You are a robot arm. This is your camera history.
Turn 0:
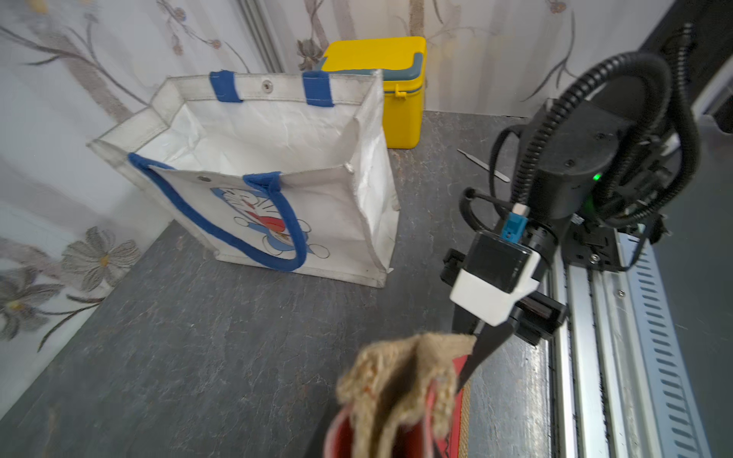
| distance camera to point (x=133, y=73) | 18.4in |
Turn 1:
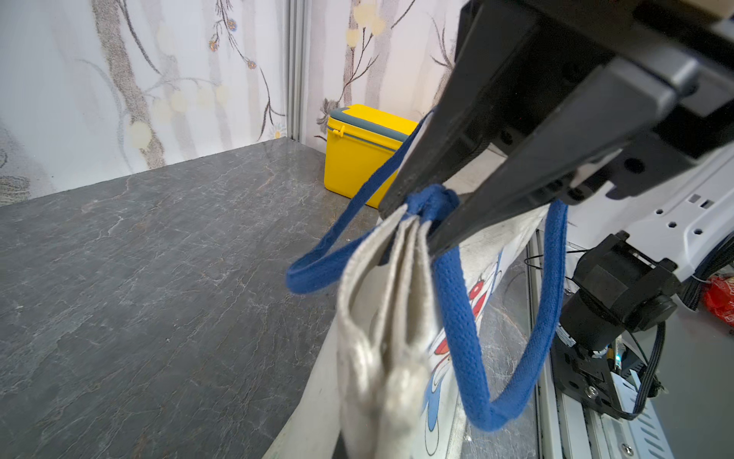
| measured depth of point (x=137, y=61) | 16.6in |
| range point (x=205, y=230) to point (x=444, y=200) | 15.5in |
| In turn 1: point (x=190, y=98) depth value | 19.9in |
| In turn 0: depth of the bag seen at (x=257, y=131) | 14.2in |
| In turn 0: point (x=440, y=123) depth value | 21.6in |
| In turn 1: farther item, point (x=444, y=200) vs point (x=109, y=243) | point (x=109, y=243) |
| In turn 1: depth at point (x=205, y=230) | 14.8in |
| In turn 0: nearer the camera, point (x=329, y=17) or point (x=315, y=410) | point (x=315, y=410) |
